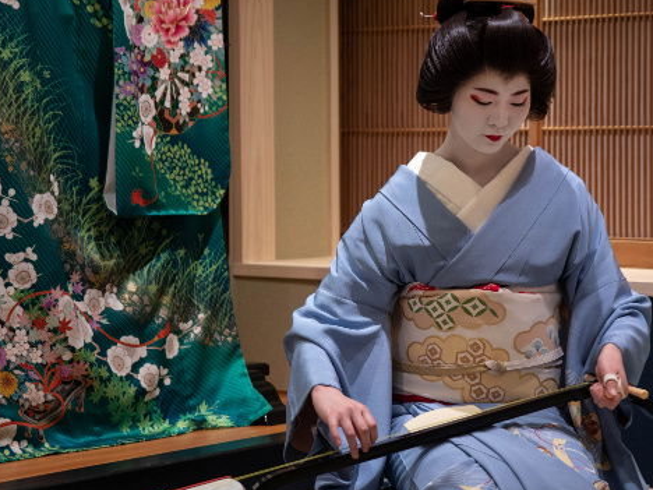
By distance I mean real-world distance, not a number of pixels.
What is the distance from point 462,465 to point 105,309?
1680 mm

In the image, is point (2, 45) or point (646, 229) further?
point (646, 229)

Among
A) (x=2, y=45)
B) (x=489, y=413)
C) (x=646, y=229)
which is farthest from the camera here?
(x=646, y=229)

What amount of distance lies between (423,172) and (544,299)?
0.41 m

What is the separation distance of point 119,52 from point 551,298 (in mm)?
1739

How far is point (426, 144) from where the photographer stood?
5.19m

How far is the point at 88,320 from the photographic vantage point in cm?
395

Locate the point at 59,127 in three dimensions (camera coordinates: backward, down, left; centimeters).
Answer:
(-389, -36, 82)

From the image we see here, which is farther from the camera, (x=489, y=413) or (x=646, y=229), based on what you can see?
(x=646, y=229)

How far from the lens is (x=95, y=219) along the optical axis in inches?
157

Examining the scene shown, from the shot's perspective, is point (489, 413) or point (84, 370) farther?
point (84, 370)

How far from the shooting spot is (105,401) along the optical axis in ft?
13.0

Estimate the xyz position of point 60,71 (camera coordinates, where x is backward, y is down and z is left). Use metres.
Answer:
(-3.88, -0.53, 0.81)

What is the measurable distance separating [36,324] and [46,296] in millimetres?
89

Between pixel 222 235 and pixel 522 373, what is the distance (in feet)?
5.63

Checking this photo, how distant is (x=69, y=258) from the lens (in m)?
3.91

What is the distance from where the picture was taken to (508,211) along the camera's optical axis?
2869 mm

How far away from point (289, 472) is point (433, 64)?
0.97 m

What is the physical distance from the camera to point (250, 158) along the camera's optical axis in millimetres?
4789

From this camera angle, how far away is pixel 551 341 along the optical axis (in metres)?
2.89

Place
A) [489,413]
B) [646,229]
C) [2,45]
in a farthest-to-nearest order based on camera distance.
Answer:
[646,229], [2,45], [489,413]

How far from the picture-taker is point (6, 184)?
3.74 meters

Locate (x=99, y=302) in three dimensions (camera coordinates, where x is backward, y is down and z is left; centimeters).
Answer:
(-398, 18, 71)
